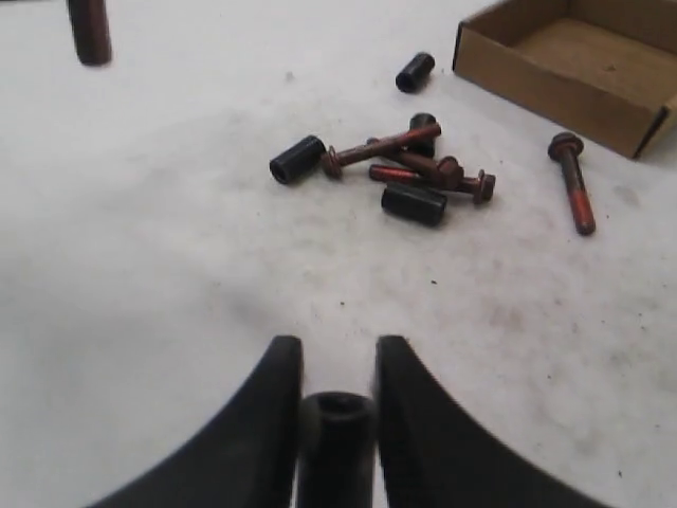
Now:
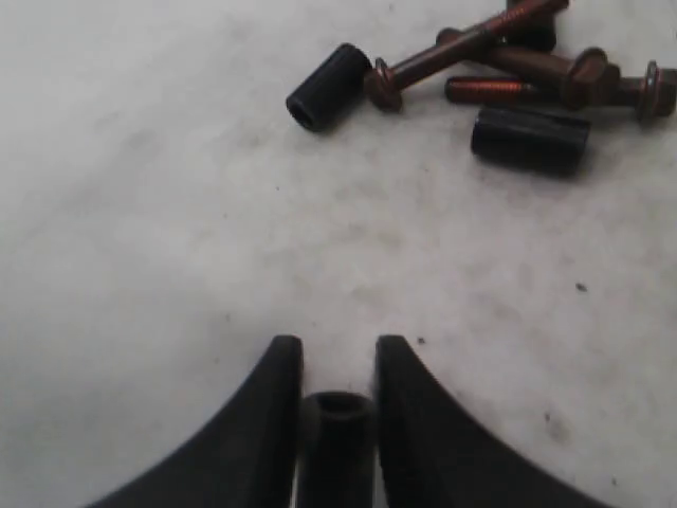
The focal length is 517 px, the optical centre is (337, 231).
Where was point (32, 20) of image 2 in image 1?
[70, 83]
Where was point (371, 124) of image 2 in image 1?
[321, 184]
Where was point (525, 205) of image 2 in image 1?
[409, 239]
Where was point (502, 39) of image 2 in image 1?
[404, 148]
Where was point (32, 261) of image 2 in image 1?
[73, 242]
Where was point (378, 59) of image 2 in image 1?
[330, 146]
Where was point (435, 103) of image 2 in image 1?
[362, 177]
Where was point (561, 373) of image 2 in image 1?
[420, 323]
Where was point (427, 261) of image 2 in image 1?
[350, 263]
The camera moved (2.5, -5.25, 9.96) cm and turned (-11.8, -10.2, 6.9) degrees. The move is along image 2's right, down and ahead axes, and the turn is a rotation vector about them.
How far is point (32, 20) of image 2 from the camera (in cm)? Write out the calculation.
Same point in image 1: (70, 83)
Lens distortion: small
Corrected for the turn = (70, 83) rotated by (11.8, 10.2, -6.9) degrees = (141, 5)
Disparity in x = 141 - 32 = 109 px
Pixels from centre = 141 - 337 = -196 px
Depth = (focal length * move right - pixels from centre * move ahead) / disparity = (517 * 2.5 - (-196) * 9.96) / 109 = (1292.5 - (-1952.16)) / 109 = 3244.66 / 109 = 29.8 cm
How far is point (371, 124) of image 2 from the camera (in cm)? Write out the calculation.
Same point in image 1: (321, 184)
Lens distortion: small
Corrected for the turn = (321, 184) rotated by (11.8, 10.2, -6.9) degrees = (402, 69)
Disparity in y = 69 - 124 = -55 px
Pixels from centre = 69 - 231 = -162 px
Depth = (focal length * move down - pixels from centre * move ahead) / disparity = (517 * (-5.25) - (-162) * 9.96) / (-55) = (-2714.25 - (-1613.52)) / (-55) = -1100.73 / (-55) = 20.0 cm
